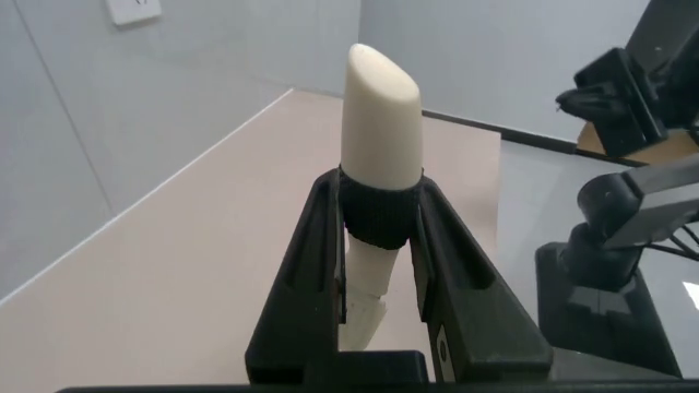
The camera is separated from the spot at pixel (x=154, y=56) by 23 inches.
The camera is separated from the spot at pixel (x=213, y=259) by 22 inches.
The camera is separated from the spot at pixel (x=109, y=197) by 23 inches.
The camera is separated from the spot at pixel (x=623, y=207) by 17 inches.
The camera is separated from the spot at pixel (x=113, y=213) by 23 inches.
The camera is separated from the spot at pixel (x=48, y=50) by 17 inches.
